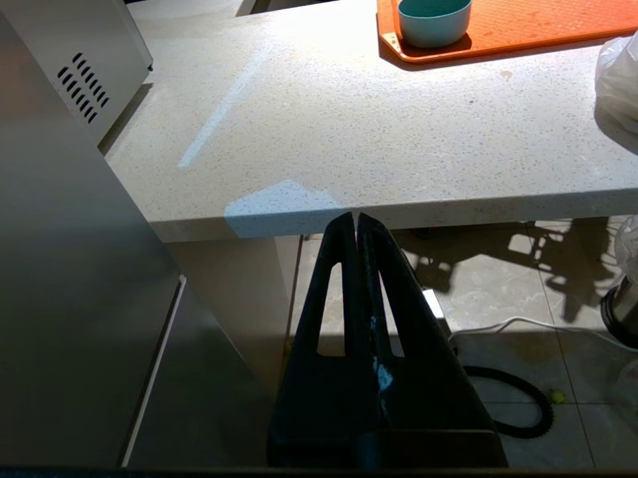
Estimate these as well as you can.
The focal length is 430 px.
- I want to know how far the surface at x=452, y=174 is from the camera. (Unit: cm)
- 48.0 cm.
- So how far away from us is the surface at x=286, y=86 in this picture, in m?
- 0.712 m.
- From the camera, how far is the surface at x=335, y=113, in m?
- 0.621 m.
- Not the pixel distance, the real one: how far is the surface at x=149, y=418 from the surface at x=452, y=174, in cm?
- 41.3 cm.
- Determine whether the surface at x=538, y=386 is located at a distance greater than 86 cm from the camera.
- Yes.
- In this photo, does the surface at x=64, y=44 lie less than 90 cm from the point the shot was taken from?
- Yes.
